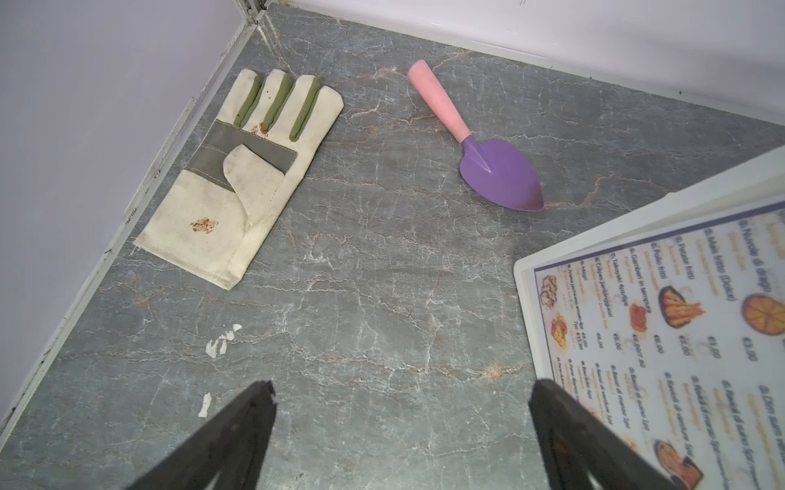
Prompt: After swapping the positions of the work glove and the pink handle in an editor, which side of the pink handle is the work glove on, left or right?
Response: right

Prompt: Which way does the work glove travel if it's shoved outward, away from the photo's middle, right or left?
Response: left

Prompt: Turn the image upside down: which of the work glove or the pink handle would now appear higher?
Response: the work glove

